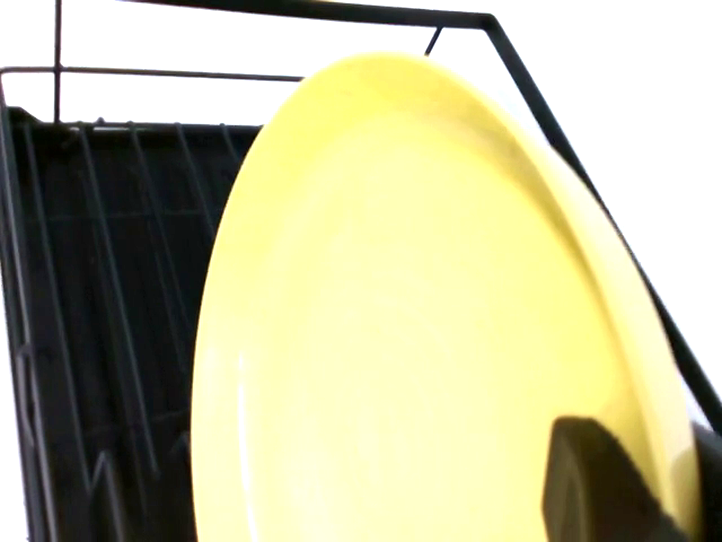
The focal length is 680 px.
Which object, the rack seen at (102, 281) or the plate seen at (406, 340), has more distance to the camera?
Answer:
rack
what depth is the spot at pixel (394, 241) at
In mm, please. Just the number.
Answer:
184
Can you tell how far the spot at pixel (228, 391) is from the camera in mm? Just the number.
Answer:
245
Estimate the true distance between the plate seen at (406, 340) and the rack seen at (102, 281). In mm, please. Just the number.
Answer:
228
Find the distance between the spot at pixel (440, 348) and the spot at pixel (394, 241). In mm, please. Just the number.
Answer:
33
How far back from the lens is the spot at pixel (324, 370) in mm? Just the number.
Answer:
216
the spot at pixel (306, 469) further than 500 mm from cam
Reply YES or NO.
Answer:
NO
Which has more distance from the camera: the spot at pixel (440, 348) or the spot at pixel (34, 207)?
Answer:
spot at pixel (34, 207)
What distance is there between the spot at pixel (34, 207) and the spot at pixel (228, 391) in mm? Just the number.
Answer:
188
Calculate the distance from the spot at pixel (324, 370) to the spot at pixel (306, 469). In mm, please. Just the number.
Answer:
33
